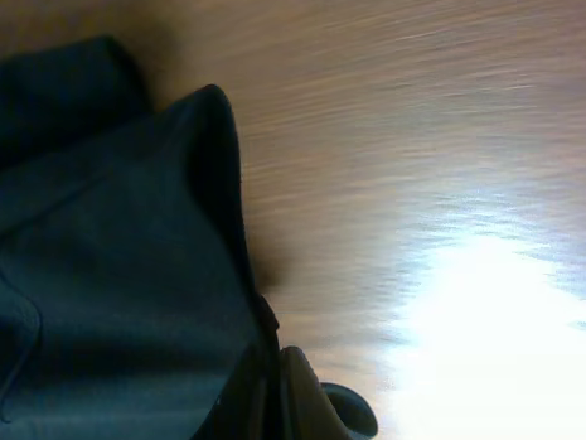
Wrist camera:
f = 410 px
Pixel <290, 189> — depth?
0.139 metres

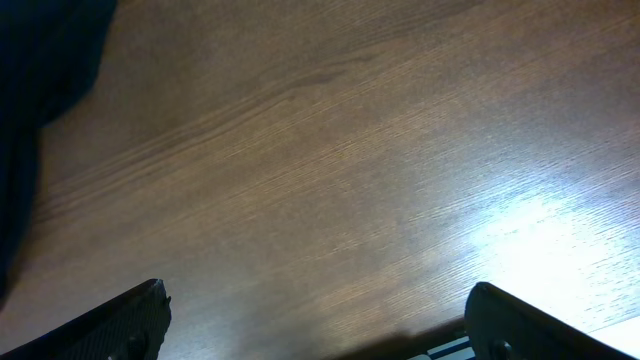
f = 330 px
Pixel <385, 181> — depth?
0.366 metres

